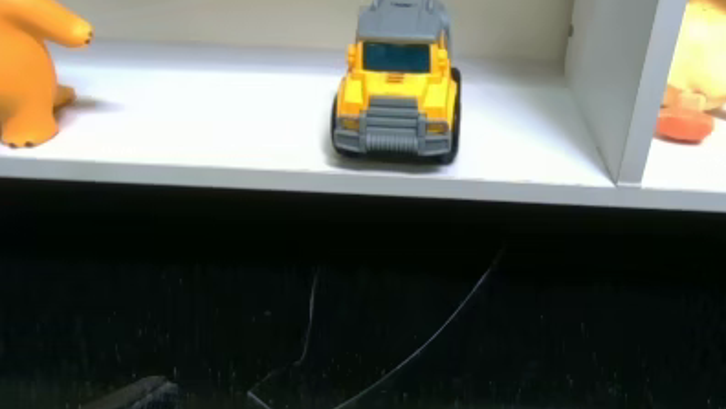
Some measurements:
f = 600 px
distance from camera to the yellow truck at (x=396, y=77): 27.8 centimeters
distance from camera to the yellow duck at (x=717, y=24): 32.2 centimeters
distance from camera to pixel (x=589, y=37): 34.6 centimeters
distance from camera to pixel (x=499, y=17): 43.3 centimeters
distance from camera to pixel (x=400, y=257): 39.1 centimeters
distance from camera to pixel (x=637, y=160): 27.5 centimeters
